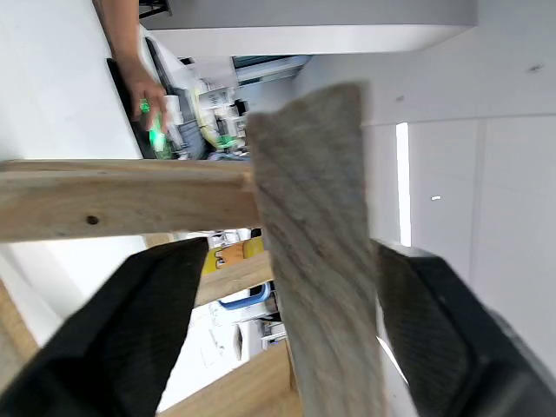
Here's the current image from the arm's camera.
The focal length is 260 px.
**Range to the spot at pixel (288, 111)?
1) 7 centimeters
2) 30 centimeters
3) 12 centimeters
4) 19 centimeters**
1)

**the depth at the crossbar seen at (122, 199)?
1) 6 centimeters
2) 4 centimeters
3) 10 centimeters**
3)

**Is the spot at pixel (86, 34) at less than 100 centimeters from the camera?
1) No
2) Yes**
2)

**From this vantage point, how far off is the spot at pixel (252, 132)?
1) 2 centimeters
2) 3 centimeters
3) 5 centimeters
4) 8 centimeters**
4)

